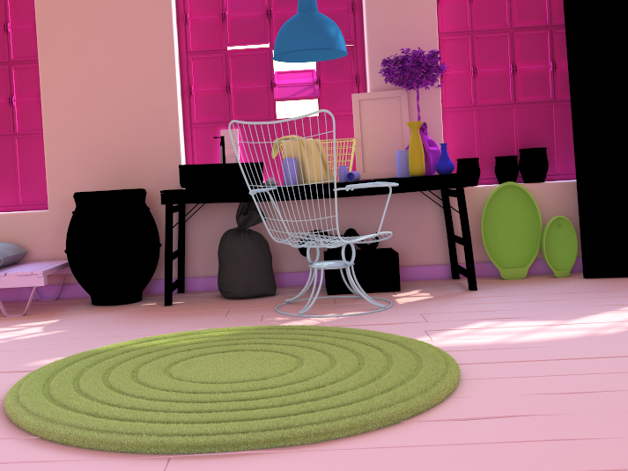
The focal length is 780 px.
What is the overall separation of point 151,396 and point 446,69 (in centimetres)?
374

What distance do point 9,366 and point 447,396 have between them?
2154 millimetres

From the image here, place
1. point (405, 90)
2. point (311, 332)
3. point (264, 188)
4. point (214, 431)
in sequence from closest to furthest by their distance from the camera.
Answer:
point (214, 431) → point (311, 332) → point (264, 188) → point (405, 90)

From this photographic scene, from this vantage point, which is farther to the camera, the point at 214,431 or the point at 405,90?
the point at 405,90

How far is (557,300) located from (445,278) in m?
1.31

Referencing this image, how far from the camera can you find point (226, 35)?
6.16 m

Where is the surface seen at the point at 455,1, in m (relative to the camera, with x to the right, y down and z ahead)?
(1.13, -1.87, 6.25)

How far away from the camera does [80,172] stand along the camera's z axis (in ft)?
19.9

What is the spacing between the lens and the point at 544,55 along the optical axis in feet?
20.6

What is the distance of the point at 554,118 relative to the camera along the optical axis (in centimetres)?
633

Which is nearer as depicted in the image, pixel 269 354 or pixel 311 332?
pixel 269 354

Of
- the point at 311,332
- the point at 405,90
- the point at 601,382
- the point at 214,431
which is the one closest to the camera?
the point at 214,431

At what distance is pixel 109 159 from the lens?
608 cm

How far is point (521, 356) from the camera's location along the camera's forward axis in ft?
11.7

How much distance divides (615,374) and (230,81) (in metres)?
4.00

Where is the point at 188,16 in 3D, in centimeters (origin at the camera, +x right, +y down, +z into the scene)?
(-101, -177, 618)

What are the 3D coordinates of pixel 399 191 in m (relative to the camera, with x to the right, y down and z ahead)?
(0.59, -0.31, 5.46)

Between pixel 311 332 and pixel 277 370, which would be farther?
pixel 311 332

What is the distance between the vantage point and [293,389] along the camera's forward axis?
298cm

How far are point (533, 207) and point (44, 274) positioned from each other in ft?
11.8

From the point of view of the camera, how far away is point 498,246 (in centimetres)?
612

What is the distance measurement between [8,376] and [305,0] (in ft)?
10.4

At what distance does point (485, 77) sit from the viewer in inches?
248
